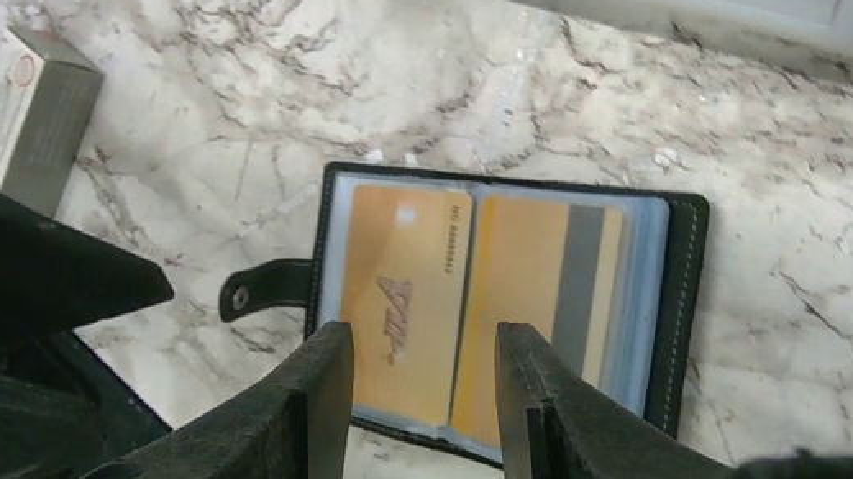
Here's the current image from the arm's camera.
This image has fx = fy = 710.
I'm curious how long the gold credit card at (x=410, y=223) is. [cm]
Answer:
~8.5 cm.
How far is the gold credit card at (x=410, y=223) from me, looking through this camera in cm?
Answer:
~26.8 cm.
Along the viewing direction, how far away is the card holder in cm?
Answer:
~30.4 cm.
